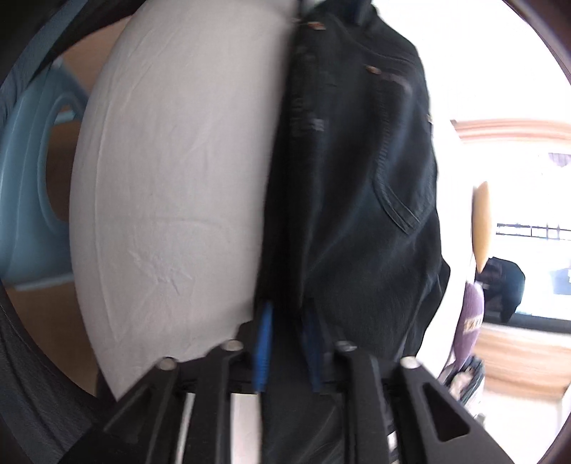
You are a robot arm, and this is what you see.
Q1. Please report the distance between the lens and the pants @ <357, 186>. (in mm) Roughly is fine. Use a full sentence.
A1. Seen from the camera, the pants @ <357, 186> lie at a depth of 114 millimeters.

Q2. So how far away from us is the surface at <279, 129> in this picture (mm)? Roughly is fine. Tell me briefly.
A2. The depth of the surface at <279, 129> is 106 millimeters.

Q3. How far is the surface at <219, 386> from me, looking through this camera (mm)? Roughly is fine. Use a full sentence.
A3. The z-distance from the camera to the surface at <219, 386> is 52 millimeters.

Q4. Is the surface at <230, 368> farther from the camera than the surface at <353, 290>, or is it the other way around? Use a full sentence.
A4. Of the surface at <230, 368> and the surface at <353, 290>, the camera is farther from the surface at <353, 290>.

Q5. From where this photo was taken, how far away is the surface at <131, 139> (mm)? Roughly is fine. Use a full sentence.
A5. The surface at <131, 139> has a depth from the camera of 73 millimeters.

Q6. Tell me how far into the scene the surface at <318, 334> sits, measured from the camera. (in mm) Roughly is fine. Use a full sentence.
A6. The z-distance from the camera to the surface at <318, 334> is 81 millimeters.

